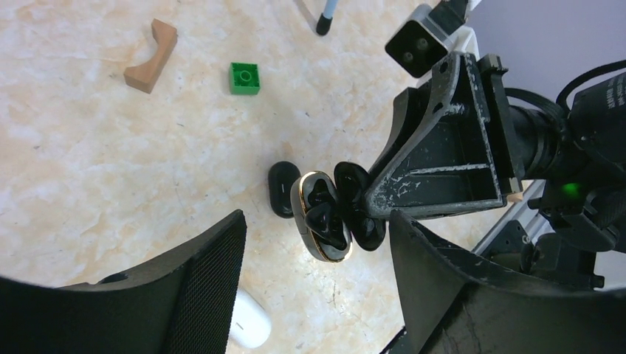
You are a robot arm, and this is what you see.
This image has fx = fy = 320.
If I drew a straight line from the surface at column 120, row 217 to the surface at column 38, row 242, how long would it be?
Looks like 0.07 m.
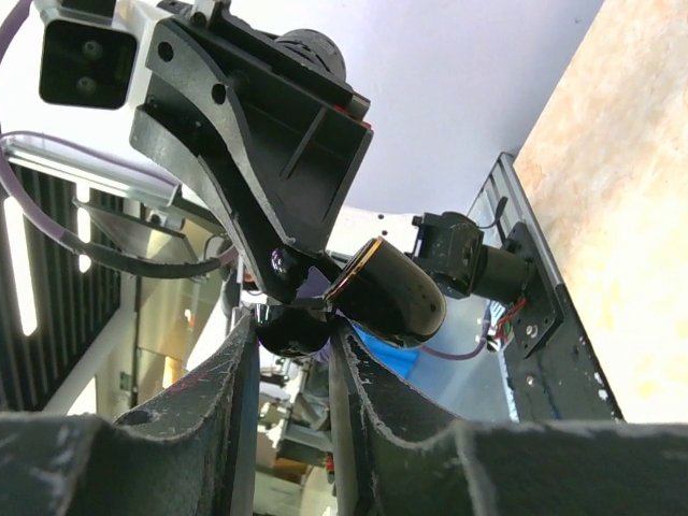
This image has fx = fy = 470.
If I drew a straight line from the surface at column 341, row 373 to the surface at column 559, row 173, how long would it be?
Looks like 0.57 m.
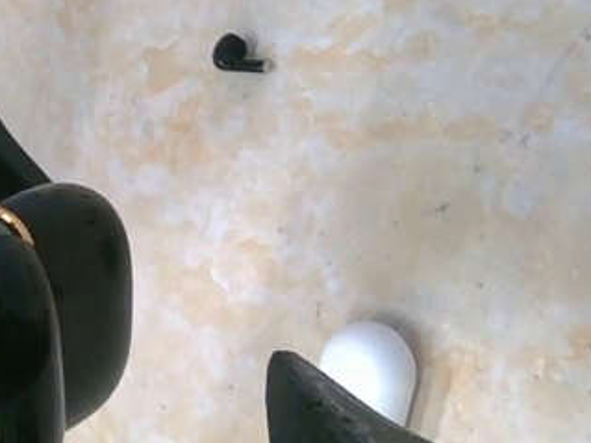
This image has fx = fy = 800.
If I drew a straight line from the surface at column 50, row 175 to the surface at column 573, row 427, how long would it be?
Looks like 0.35 m.
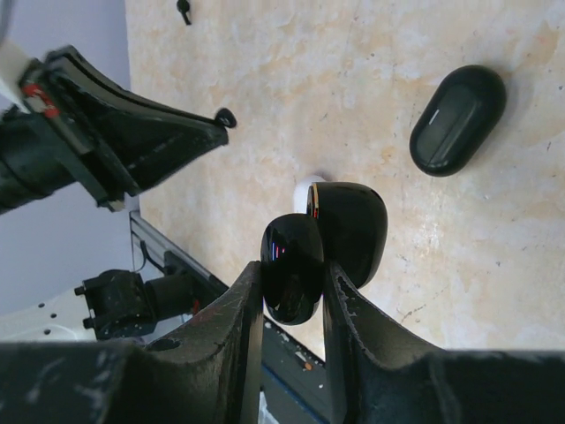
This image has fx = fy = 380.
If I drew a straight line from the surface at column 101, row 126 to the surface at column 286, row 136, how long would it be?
Looks like 0.16 m.
